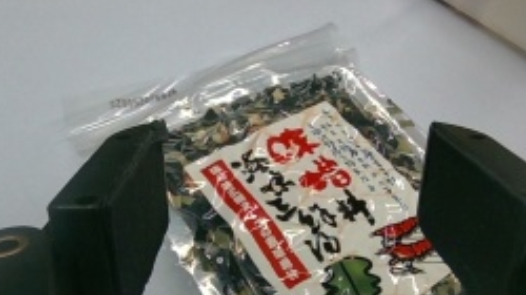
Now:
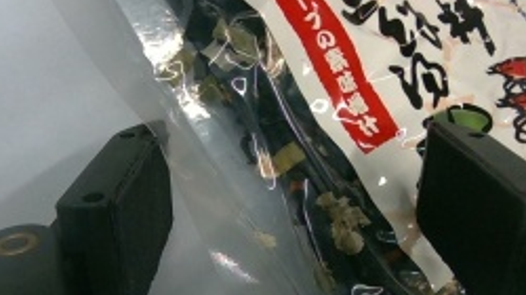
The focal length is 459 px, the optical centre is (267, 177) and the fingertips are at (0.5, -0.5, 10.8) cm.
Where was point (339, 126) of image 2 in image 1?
[275, 276]
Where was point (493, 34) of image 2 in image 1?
[373, 213]
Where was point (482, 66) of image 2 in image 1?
[365, 233]
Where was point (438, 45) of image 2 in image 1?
[334, 225]
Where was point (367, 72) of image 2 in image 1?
[290, 245]
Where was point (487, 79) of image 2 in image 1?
[368, 240]
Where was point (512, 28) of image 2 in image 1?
[387, 207]
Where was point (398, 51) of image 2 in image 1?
[310, 231]
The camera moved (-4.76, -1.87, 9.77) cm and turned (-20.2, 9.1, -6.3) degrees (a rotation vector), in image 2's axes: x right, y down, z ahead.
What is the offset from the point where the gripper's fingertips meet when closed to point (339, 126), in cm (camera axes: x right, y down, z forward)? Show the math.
Match in image 1: (275, 276)
Lens distortion: small
Without the rotation = (275, 276) rotated by (20.2, -9.1, 6.3) degrees = (199, 109)
Shift in x = 199 - 339 = -140 px
Pixels from centre = 199 - 267 = -68 px
Depth = (focal length × move right - pixels from centre × move ahead) / shift = (459 × (-4.76) - (-68) × 9.77) / (-140) = (-2184.84 - (-664.36)) / (-140) = -1520.48 / (-140) = 10.9 cm
Right of the camera = (x - centre x) × depth / focal length = (339 - 267) × 10.9 / 459 = 1.7 cm
Down from the camera = (y - centre y) × depth / focal length = (126 - 177) × 10.9 / 459 = -1.2 cm
From the fingertips = (right, down, depth) - fingertips = (1.7, -1.2, 10.9) - (0.5, -0.5, 10.8) = (1.2, -0.7, 0.1) cm
Between the fingers? yes
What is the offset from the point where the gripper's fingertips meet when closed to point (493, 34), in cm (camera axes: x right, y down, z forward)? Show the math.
Match in image 1: (373, 213)
Lens distortion: small
Without the rotation = (373, 213) rotated by (20.2, -9.1, 6.3) degrees = (304, 57)
Shift in x = 304 - 493 = -189 px
Pixels from centre = 304 - 267 = 37 px
Depth = (focal length × move right - pixels from centre × move ahead) / shift = (459 × (-4.76) - 37 × 9.77) / (-189) = (-2184.84 - 361.49) / (-189) = -2546.33 / (-189) = 13.5 cm
Right of the camera = (x - centre x) × depth / focal length = (493 - 267) × 13.5 / 459 = 6.6 cm
Down from the camera = (y - centre y) × depth / focal length = (34 - 177) × 13.5 / 459 = -4.2 cm
From the fingertips = (right, down, depth) - fingertips = (6.6, -4.2, 13.5) - (0.5, -0.5, 10.8) = (6.1, -3.7, 2.7) cm
Between the fingers? no
